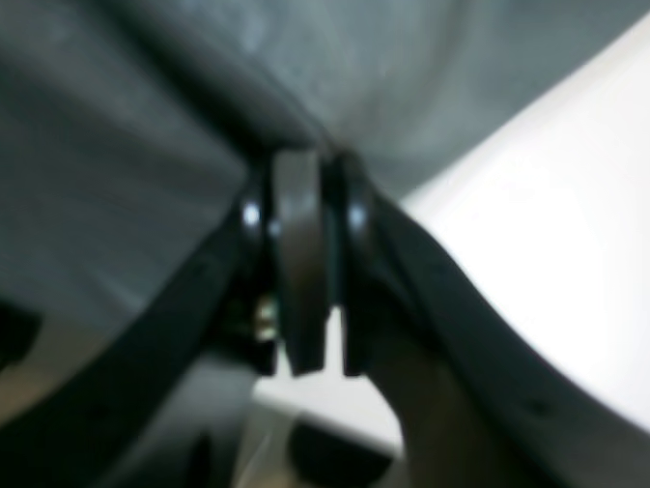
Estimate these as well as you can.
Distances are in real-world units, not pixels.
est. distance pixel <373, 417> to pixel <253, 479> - 94.1 centimeters
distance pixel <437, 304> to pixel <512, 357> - 1.2 centimeters
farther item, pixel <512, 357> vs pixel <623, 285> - pixel <623, 285>
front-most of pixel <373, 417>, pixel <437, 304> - pixel <437, 304>
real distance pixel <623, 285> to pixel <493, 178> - 6.5 centimeters
